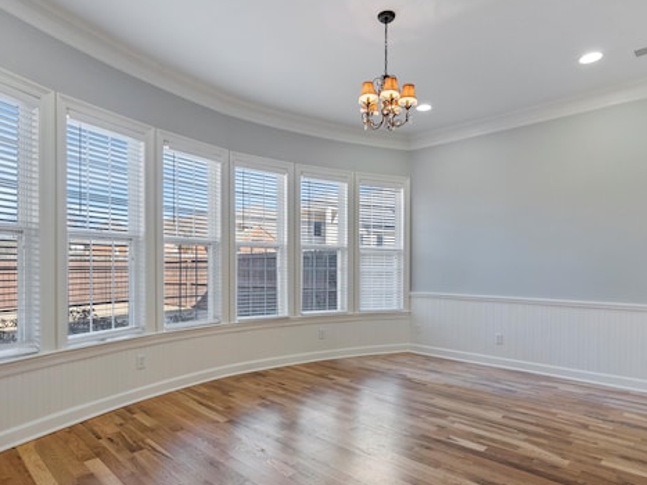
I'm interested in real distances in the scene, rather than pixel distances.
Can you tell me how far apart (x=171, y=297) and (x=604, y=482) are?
371cm

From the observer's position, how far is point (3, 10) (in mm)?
2895

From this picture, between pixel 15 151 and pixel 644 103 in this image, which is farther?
pixel 644 103

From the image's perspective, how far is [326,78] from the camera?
4.14 m

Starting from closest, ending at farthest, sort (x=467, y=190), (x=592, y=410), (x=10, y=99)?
(x=10, y=99) < (x=592, y=410) < (x=467, y=190)

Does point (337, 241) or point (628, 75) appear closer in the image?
point (628, 75)

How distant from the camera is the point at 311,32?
3332 millimetres

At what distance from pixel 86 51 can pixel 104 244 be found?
154 cm

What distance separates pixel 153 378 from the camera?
12.9 feet

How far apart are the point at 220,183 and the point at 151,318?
5.21 ft

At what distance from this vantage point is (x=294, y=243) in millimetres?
5215

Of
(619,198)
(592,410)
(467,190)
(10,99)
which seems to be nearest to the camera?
(10,99)

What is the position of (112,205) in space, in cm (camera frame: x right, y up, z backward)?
(-181, 31, -363)

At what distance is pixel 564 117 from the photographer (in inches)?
185

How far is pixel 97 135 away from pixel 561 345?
16.8 ft

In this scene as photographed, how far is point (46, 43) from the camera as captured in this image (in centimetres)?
316

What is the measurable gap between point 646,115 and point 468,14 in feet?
8.09

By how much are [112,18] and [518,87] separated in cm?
376

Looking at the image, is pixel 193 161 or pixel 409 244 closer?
pixel 193 161

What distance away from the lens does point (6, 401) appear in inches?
112

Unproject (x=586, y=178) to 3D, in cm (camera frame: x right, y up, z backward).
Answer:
(286, 69, -452)

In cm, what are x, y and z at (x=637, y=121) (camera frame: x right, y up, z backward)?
(317, 121, -422)

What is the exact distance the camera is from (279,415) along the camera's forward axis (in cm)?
349
